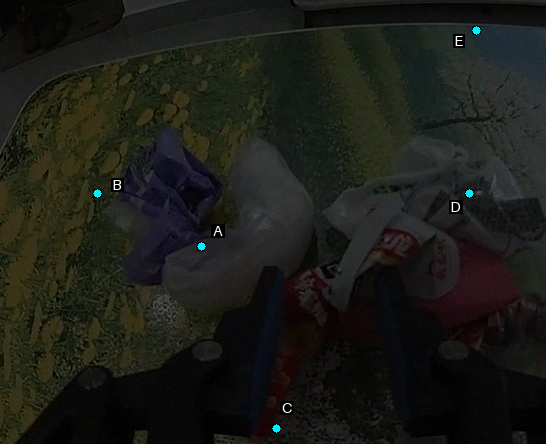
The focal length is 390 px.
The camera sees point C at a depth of 144 mm.
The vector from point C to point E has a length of 340 mm.
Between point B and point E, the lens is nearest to point B.
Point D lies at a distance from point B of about 207 mm.
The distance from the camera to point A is 134 mm.
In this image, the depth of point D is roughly 134 mm.
